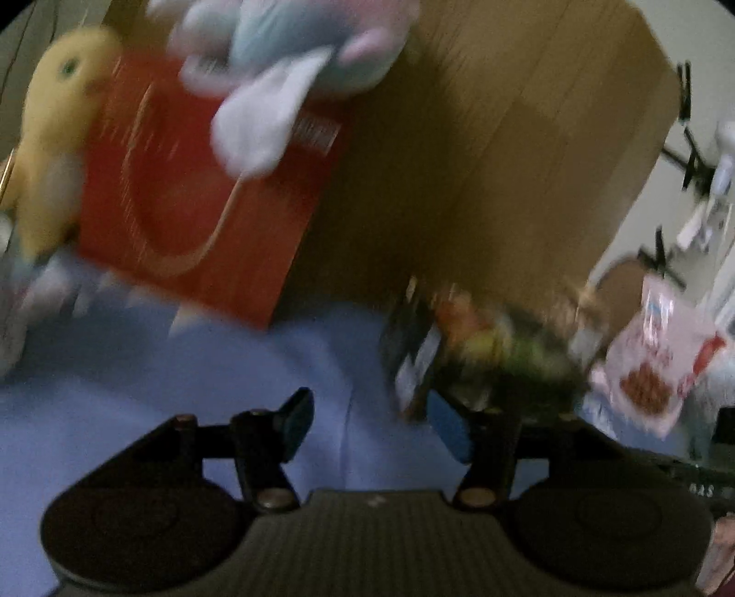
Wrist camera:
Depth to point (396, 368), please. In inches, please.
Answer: 11.5 in
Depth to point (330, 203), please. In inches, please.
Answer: 13.7 in
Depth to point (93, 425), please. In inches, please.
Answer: 5.5 in
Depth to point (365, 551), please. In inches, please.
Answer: 1.8 in
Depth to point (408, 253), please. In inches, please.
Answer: 15.5 in
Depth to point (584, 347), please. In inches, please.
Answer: 15.2 in
